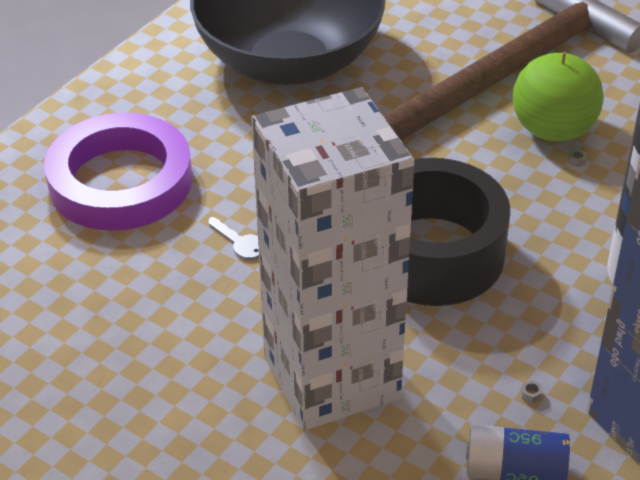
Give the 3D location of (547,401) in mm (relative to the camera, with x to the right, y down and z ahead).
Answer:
(151, 107, 895)

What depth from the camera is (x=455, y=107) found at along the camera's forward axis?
43.60 inches

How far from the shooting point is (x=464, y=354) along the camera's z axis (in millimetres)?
925

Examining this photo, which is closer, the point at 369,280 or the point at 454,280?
the point at 369,280

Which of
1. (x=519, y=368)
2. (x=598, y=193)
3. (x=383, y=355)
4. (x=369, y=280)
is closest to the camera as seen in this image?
(x=369, y=280)

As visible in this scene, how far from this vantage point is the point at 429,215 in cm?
102.1

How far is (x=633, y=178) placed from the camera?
903 mm

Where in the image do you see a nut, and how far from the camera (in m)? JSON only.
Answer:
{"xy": [577, 158], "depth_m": 1.062}

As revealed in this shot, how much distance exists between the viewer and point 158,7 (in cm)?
281.9

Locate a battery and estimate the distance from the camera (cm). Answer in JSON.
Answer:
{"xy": [517, 454], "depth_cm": 82.7}

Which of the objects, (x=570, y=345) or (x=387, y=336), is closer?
(x=387, y=336)

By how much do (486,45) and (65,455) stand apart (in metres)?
0.539

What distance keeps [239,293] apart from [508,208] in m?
0.201

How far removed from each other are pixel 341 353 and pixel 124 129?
0.325 meters

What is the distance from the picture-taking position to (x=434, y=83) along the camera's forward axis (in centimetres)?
114.4

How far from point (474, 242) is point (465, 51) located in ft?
0.963

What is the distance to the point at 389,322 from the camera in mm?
839

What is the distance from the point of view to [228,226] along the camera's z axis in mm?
1019

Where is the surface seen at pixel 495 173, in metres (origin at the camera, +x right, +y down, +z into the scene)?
(0.138, -0.052, 1.060)
